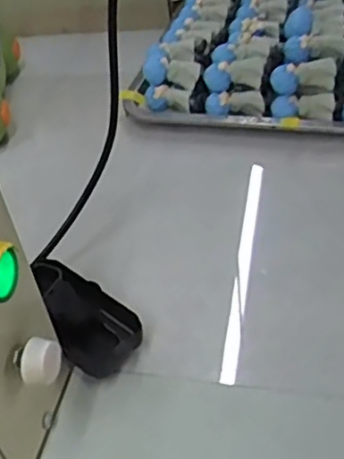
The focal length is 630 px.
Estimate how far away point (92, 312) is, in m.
0.436
